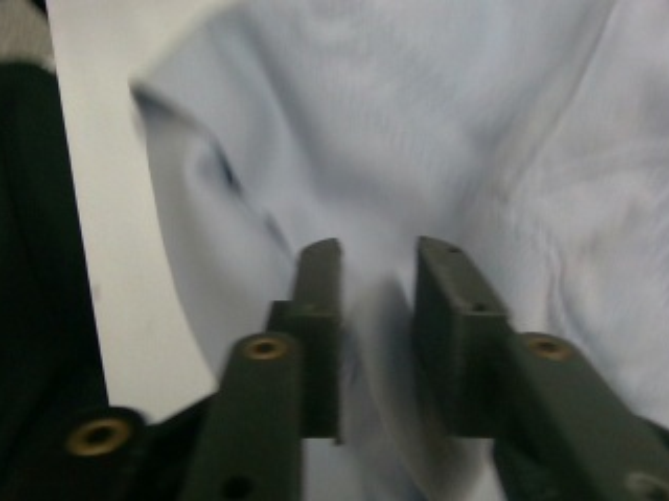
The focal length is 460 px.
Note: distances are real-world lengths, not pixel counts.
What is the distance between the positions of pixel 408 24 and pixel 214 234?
112 mm

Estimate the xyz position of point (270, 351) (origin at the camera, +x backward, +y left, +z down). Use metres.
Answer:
(-0.069, 0.010, 0.015)

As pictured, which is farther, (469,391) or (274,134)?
(274,134)

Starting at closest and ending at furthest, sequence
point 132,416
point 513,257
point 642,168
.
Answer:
point 132,416 < point 513,257 < point 642,168

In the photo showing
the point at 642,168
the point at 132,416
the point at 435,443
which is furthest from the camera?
the point at 642,168

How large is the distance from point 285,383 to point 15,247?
25.7cm

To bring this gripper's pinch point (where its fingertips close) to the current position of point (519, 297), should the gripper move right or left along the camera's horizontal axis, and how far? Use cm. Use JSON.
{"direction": "right", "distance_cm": 4.6}

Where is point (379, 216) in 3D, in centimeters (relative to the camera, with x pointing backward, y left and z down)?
(-16.0, -1.6, -1.2)

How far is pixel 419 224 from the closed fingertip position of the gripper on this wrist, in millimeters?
52

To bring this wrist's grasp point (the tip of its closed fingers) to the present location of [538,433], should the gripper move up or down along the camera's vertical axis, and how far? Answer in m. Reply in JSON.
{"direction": "down", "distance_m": 0.017}

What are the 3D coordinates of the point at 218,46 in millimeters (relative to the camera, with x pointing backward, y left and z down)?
(-175, 45, -79)

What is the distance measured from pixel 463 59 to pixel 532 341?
0.14 metres

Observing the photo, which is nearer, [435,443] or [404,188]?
[435,443]

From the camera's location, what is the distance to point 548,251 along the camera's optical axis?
14.3 centimetres

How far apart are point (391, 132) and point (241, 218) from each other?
0.06 metres

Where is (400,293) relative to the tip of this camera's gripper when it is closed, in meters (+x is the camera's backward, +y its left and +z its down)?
(-0.026, -0.011, 0.007)

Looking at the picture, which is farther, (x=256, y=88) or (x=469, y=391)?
(x=256, y=88)

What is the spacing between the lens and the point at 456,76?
0.17 meters

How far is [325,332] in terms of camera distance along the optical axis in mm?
76

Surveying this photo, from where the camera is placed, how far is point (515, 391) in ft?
0.22

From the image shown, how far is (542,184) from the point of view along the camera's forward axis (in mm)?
160

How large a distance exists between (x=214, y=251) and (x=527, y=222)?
10.4 cm

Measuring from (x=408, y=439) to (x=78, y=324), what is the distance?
236 mm

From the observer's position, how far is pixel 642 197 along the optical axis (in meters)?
0.16

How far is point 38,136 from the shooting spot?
0.28 m

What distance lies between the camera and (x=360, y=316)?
127 millimetres

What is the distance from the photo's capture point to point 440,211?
0.16 meters
